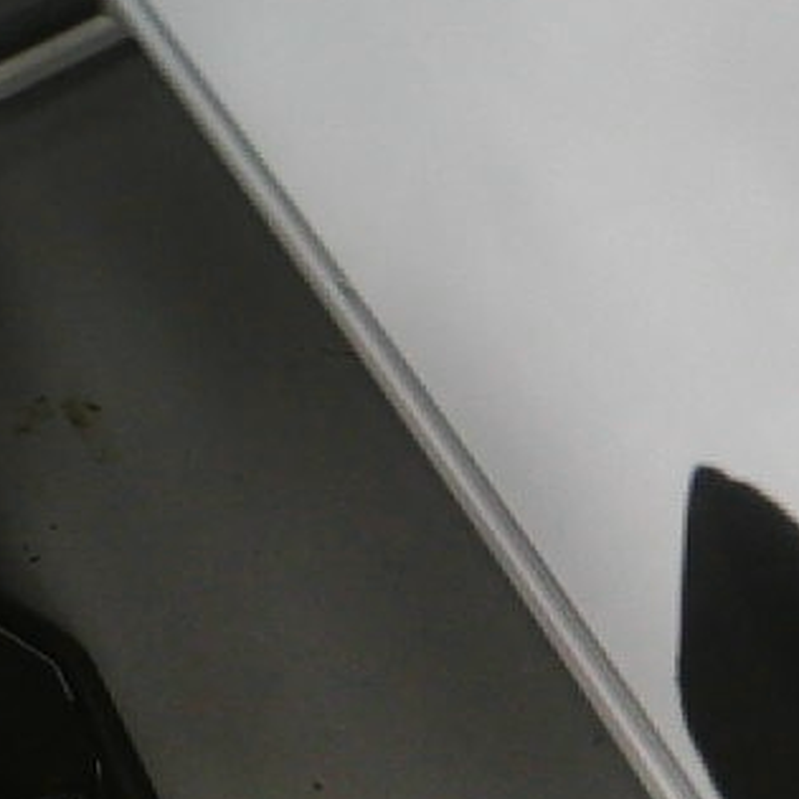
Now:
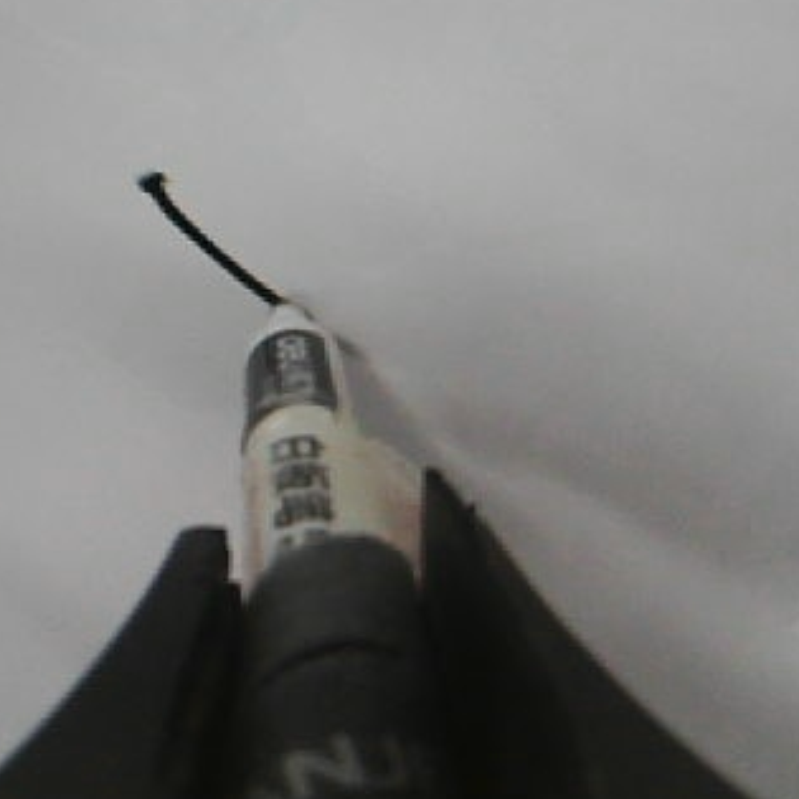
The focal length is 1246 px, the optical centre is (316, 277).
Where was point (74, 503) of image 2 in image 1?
out of view
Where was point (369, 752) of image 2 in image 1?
on the gripper
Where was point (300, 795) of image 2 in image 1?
on the gripper
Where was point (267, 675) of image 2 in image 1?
on the gripper
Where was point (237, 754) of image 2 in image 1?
on the gripper
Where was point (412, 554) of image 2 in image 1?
on the gripper
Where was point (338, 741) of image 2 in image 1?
on the gripper
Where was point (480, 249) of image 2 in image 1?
out of view
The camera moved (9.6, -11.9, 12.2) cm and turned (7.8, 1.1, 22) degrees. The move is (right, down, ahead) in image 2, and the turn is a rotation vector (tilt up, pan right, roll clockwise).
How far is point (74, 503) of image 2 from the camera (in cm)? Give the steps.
In image 1: out of view, so can't triangulate
Estimated depth ≈ 27.6 cm
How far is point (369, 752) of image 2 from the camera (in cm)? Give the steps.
In image 1: it moves with the camera, so can't triangulate
Estimated depth ≈ 7.6 cm
